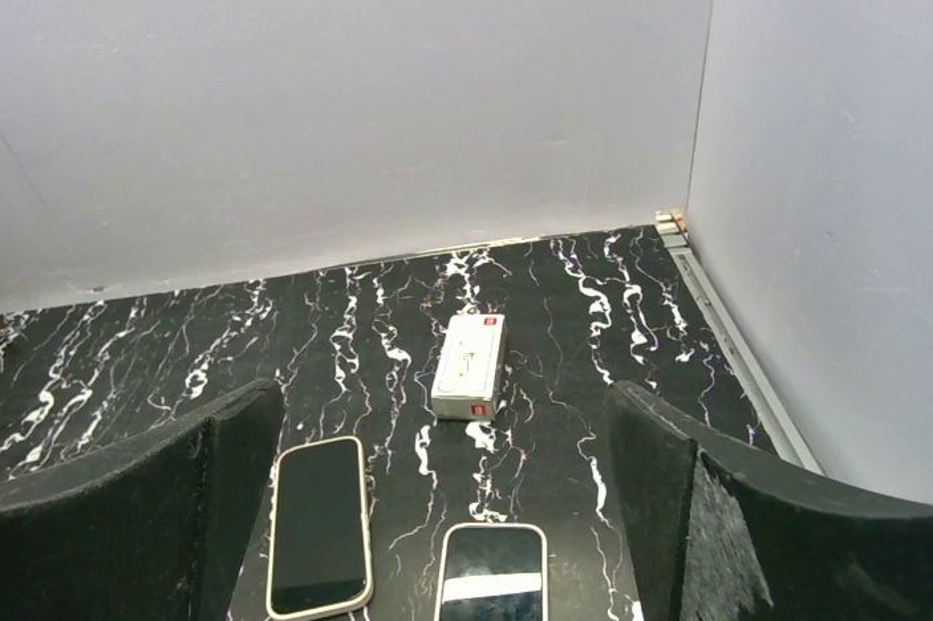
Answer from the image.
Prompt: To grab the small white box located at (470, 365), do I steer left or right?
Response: Right

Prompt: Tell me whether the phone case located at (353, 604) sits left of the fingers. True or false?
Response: True

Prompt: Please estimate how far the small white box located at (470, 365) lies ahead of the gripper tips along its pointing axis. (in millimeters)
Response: ~227 millimeters

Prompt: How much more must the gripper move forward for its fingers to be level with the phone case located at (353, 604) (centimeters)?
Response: ~2.5 centimeters

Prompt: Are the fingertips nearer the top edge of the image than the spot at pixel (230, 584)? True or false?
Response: True

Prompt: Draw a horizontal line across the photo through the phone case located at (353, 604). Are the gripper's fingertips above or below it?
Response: Above

